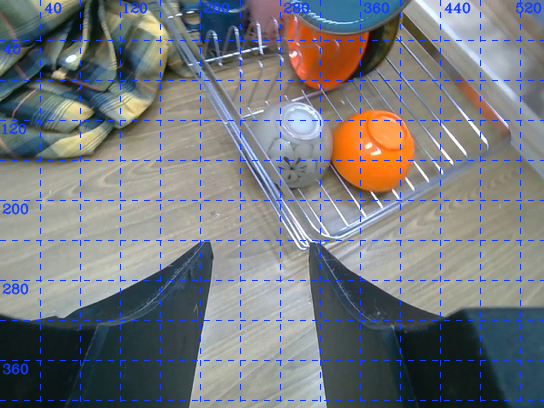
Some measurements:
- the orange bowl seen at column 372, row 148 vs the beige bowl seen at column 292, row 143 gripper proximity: the beige bowl
